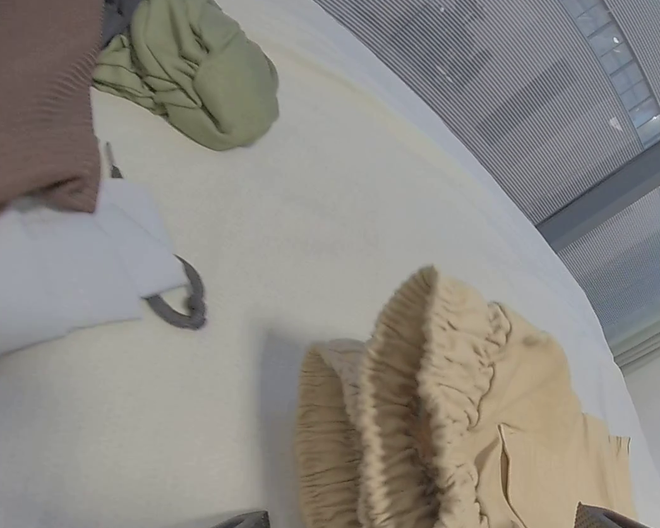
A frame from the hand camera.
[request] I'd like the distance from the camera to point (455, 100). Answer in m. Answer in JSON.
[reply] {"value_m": 1.105}
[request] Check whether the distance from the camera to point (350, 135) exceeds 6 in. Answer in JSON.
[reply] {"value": true}
